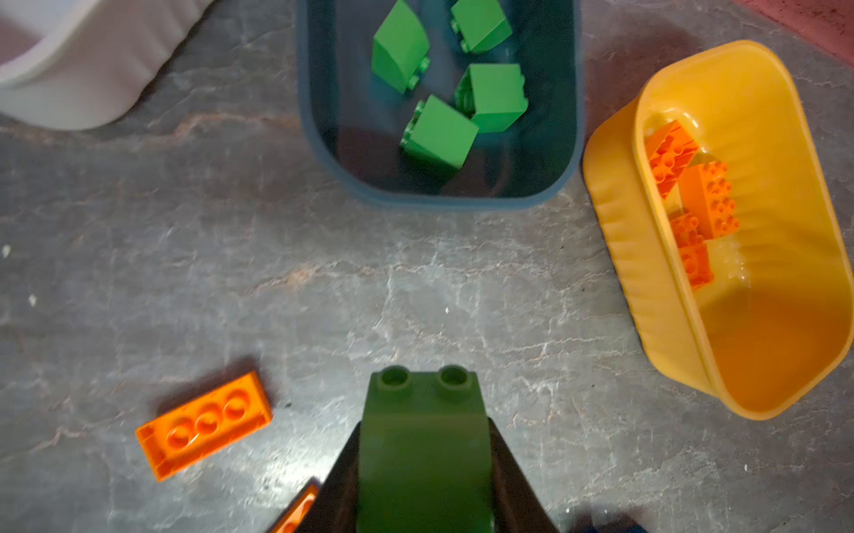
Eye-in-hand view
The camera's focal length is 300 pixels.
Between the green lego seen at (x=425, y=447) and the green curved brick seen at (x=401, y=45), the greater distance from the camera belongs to the green curved brick.
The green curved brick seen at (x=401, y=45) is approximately 0.042 m in width.
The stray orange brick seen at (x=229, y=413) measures 0.032 m across.
